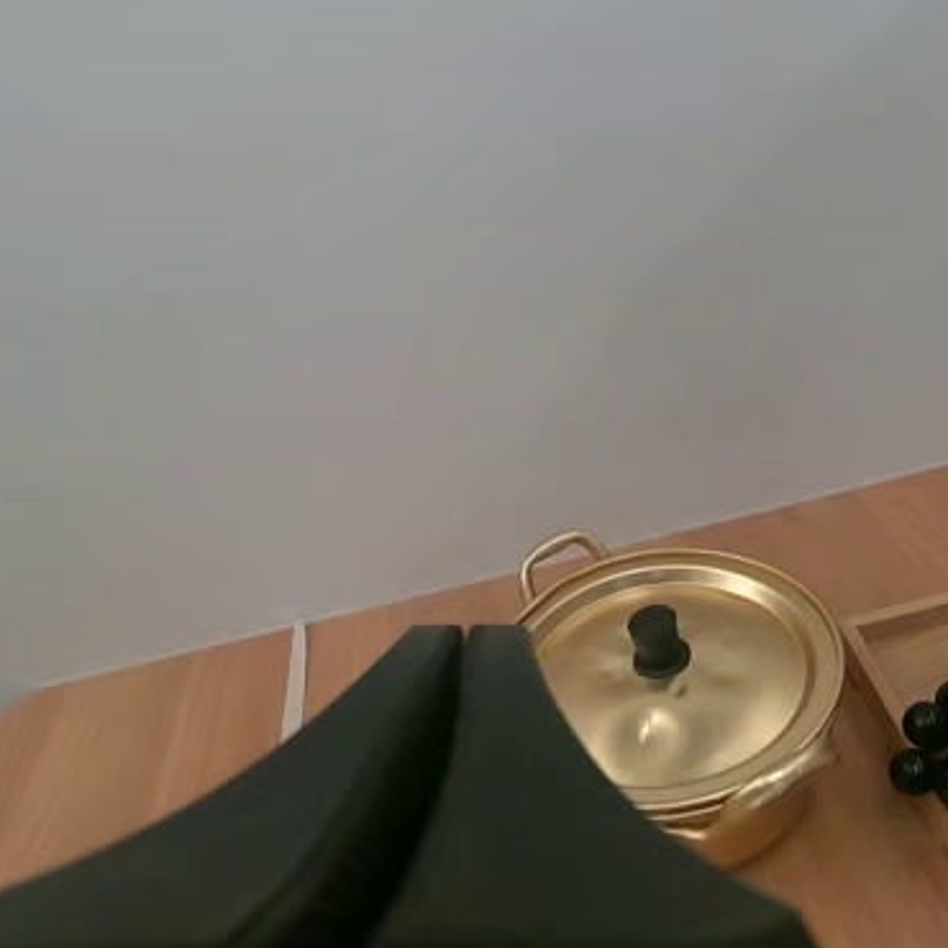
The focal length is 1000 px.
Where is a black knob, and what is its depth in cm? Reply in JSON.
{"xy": [662, 649], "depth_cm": 45.8}
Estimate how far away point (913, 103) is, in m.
0.574
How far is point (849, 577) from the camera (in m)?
0.613
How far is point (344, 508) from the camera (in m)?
0.643
